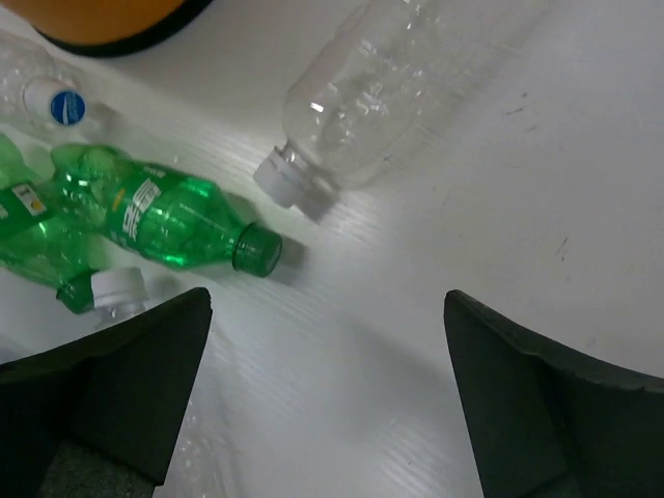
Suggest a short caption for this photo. Plastic bottles below a gripper
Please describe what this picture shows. Several clear and green bottles lie on a pale surface, with two dark gripper fingers at the bottom and part of an orange and black object at the top left.
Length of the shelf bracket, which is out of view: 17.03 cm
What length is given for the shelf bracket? 17.03 cm
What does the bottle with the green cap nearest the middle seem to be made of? It seems to be made of see-through green plastic.
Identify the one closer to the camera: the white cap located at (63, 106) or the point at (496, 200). The point at (496, 200).
